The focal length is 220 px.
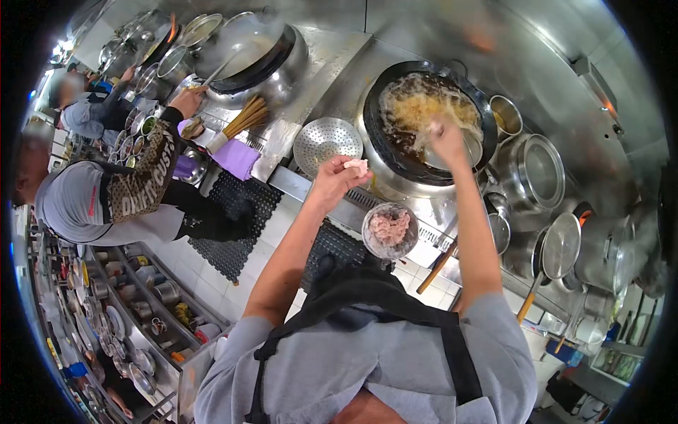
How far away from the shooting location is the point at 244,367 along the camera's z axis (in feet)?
0.627

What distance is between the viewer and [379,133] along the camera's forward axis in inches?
25.34

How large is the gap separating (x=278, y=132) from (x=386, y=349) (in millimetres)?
741

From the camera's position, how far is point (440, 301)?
1.314 metres

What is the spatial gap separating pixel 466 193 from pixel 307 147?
561 millimetres

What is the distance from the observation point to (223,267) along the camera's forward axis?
138.2 centimetres

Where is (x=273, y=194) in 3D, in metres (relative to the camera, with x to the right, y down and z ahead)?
(-0.496, -0.115, 1.456)

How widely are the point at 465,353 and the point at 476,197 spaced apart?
30.4cm

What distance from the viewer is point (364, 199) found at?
0.776 m

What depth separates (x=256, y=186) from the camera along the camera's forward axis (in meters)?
1.424

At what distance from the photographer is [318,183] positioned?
1.482ft

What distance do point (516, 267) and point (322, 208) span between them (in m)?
0.769

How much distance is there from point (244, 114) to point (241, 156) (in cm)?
17.4

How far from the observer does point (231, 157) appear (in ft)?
2.316

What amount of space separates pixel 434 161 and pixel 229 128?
0.730 m

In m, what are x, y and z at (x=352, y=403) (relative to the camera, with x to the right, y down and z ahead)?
(0.008, 0.192, 0.152)

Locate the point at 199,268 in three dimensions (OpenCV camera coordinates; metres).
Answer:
(-1.126, 0.448, 1.367)

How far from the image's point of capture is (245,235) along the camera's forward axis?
4.551 ft
